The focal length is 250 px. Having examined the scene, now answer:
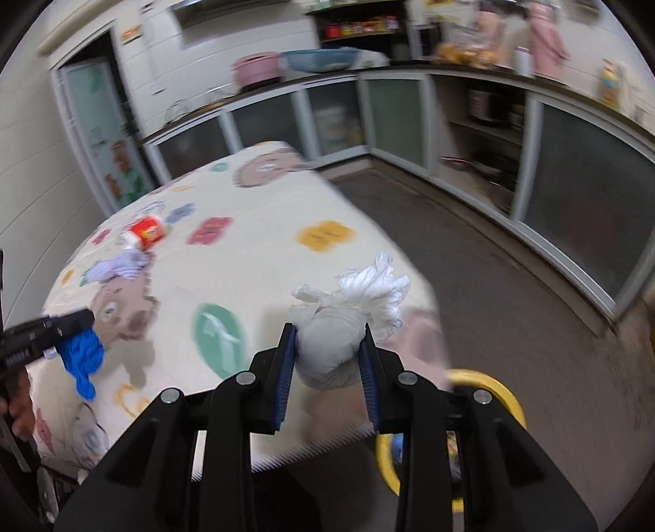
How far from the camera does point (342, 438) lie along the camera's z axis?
0.20 metres

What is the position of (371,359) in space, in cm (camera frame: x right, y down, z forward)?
(1.6, 3.5, 9.0)

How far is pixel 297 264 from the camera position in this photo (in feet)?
0.97

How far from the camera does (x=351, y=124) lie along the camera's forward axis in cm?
153.7

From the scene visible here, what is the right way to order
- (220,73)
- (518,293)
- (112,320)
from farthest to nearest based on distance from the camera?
(220,73) > (518,293) > (112,320)

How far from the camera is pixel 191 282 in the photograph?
307mm

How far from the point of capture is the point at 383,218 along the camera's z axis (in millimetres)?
1268

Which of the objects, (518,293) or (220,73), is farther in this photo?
(220,73)

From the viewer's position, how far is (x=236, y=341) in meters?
0.23

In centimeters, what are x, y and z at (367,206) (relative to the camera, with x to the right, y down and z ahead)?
(22.2, -32.6, 136.6)

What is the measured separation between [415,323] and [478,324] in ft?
2.22

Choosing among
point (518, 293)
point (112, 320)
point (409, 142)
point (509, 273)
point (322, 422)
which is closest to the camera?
point (322, 422)

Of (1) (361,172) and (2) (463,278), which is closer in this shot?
(2) (463,278)

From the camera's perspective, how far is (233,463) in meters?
0.04

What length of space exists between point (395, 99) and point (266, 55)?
2.972 ft

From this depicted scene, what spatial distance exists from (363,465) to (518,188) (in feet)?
3.48

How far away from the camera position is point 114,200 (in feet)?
5.42

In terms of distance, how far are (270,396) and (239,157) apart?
78.5 centimetres

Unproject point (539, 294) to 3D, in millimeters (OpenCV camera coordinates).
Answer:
(840, 112, 743)

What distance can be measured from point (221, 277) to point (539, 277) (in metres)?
1.12

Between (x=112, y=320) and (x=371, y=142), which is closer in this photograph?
(x=112, y=320)

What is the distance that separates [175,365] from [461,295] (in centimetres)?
90.5

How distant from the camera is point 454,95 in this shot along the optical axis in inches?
36.70
